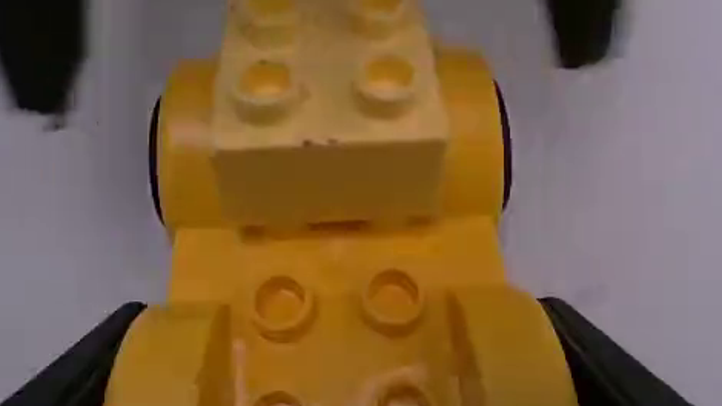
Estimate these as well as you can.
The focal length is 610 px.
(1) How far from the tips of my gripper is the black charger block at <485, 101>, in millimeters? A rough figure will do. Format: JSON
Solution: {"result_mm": null}
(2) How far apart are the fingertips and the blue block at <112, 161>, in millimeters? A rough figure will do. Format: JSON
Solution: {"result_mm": null}
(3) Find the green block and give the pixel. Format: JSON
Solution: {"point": null}
